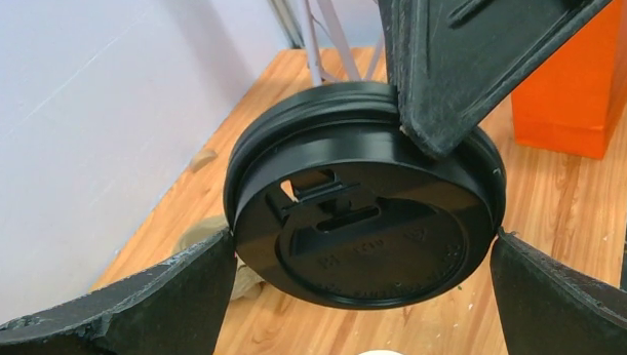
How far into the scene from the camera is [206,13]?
0.85 metres

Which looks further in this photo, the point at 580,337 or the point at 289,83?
the point at 289,83

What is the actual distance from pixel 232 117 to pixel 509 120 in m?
0.53

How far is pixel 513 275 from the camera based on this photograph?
4.74 inches

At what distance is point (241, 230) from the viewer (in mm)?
131

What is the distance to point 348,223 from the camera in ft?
0.43

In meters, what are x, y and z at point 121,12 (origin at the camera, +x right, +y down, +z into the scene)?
(-0.292, -0.253, 0.726)

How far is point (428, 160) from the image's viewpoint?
0.11 metres

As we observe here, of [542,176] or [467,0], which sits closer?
[467,0]

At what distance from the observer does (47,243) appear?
0.68m

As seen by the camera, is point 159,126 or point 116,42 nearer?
point 116,42

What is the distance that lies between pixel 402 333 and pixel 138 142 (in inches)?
21.18

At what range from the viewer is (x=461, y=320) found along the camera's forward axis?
17.78 inches

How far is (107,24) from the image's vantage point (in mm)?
709

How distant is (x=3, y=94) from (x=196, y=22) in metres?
0.34

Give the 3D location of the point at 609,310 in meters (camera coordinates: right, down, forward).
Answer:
(0.057, 0.026, 0.078)

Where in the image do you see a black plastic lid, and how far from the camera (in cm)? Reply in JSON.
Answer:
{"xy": [365, 215], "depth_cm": 13.1}

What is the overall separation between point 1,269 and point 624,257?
0.77 metres
